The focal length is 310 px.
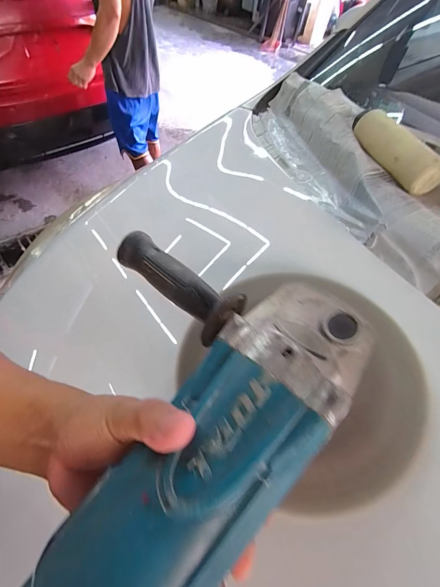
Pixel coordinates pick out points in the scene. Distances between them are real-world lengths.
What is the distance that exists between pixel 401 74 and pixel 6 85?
1.986 m

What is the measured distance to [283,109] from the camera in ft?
2.147

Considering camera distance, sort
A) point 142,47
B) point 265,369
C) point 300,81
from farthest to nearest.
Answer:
point 142,47
point 300,81
point 265,369

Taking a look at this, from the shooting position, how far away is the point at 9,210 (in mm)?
2107

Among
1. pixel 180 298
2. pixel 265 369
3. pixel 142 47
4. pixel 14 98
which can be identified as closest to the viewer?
pixel 265 369

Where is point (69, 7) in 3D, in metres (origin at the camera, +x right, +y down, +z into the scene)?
(-0.866, -1.648, 1.729)

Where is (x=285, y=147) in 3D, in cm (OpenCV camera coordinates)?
(11.8, -26.6, 56.2)

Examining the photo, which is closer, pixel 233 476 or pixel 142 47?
pixel 233 476

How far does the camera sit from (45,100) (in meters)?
1.820

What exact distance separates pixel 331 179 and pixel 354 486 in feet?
1.367

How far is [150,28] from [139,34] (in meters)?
0.063

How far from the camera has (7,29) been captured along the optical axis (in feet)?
5.391

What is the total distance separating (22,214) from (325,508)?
2.426m

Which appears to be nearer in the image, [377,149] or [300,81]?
[377,149]

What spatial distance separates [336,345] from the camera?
0.696 ft

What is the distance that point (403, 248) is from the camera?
0.377 metres

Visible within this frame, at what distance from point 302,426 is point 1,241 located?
225.5 cm

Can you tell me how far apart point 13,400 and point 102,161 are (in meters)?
2.603

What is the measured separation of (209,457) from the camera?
0.159 metres

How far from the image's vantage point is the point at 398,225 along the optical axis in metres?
0.381

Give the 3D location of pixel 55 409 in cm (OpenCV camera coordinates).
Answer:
(-12.0, 8.4, 22.9)

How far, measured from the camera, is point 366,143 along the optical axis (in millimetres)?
492

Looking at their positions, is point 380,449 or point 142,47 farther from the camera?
point 142,47
